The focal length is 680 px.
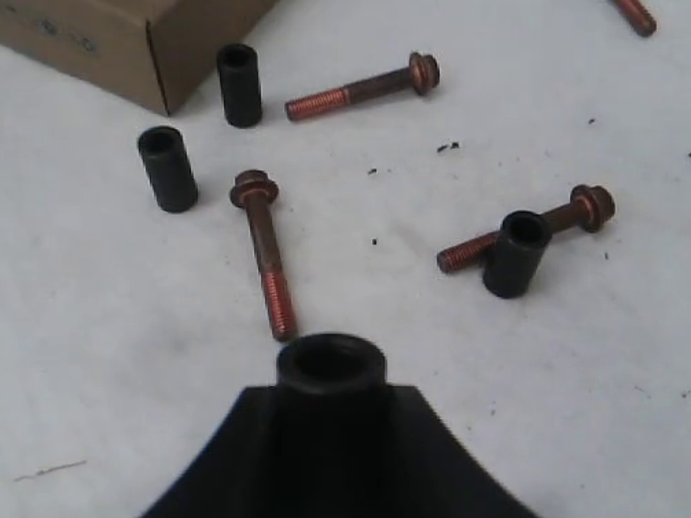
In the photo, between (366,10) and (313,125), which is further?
(366,10)

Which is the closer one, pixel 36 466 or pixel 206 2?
pixel 36 466

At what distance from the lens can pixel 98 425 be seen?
231 millimetres

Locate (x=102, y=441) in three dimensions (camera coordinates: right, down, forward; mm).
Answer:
(-82, 62, 228)

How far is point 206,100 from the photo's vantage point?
0.316 metres

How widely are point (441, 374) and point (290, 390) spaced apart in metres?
0.152

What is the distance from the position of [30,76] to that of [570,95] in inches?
10.13

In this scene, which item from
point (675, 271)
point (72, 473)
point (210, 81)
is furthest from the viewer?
point (210, 81)

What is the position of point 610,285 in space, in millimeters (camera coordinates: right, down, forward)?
(103, 10, 271)

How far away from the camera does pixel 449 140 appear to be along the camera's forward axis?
308 millimetres

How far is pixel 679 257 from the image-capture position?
0.279m

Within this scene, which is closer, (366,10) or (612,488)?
(612,488)

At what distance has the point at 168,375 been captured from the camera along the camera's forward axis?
242 mm

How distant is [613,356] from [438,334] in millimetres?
63

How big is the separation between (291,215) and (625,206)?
0.141m

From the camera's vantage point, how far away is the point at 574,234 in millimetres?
283

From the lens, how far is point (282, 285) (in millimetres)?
255

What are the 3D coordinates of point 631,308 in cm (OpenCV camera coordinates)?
(10.9, 1.9, 26.5)

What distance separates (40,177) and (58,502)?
5.44 inches

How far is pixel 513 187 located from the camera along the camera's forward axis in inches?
11.62

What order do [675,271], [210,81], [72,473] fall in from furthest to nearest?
[210,81] → [675,271] → [72,473]

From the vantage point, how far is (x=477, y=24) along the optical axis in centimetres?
35.3

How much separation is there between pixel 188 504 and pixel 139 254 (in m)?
0.202
